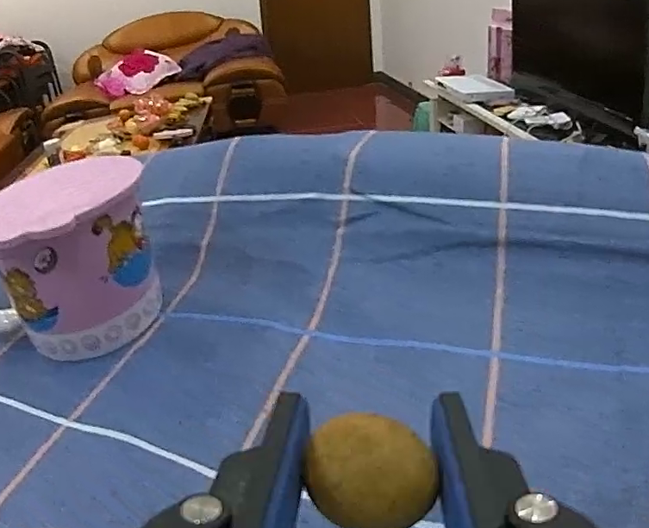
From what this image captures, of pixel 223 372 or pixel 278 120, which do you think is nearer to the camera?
pixel 223 372

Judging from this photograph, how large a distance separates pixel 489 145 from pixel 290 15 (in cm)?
411.0

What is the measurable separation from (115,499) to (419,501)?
0.445 ft

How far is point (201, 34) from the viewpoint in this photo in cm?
348.6

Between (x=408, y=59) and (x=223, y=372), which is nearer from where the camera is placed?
(x=223, y=372)

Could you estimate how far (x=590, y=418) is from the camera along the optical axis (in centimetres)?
19.2

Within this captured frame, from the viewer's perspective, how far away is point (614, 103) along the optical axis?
4.582 ft

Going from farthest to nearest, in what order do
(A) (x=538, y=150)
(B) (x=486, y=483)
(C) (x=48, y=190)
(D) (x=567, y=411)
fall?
1. (A) (x=538, y=150)
2. (C) (x=48, y=190)
3. (D) (x=567, y=411)
4. (B) (x=486, y=483)

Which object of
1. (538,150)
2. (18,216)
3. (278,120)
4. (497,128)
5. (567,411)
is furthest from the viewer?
(278,120)

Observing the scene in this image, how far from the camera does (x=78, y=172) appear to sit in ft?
0.89

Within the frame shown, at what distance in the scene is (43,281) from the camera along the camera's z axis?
23.1 cm

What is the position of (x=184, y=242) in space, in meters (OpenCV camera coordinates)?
(-0.091, -0.014, 0.336)

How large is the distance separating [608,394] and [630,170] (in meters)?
0.14

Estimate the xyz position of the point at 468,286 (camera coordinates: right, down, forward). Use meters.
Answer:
(0.074, 0.012, 0.265)

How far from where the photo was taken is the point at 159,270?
0.33 metres

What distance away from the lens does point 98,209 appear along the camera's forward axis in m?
0.23

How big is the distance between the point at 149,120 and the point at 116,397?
1.81m

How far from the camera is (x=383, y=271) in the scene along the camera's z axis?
11.16 inches

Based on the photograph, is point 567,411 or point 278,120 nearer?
point 567,411

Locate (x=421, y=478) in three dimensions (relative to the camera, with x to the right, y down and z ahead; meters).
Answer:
(0.018, 0.041, 0.095)

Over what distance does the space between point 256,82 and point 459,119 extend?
4.923 ft

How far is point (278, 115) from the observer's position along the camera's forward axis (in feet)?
11.27

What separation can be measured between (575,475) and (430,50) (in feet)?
11.11
